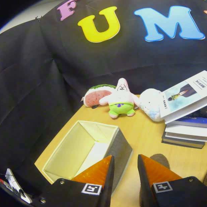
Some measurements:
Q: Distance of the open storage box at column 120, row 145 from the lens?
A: about 30.4 cm
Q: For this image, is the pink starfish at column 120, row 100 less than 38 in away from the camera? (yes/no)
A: yes
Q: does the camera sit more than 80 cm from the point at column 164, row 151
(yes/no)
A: no
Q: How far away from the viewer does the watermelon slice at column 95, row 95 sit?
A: about 70.6 cm
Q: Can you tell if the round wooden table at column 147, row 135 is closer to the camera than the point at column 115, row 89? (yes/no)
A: yes
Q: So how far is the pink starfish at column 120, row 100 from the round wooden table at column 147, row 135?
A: about 23.0 cm
